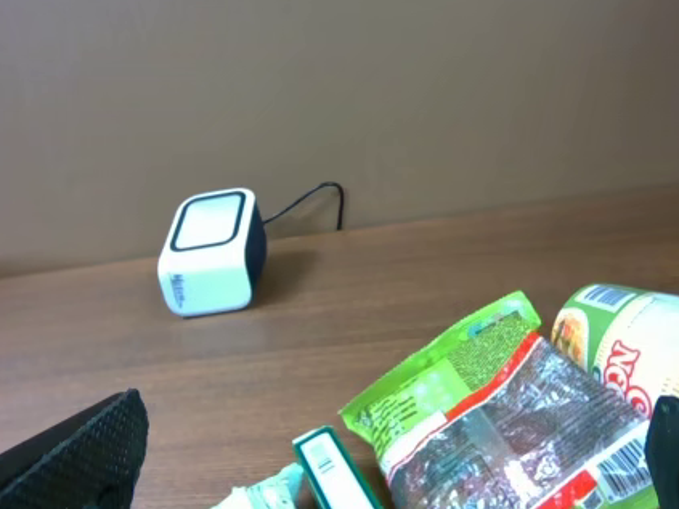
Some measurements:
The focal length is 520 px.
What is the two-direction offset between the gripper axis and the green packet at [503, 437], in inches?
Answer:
Right by 2.1 in; down by 5.3 in
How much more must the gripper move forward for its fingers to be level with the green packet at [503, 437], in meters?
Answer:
Roughly 0.124 m
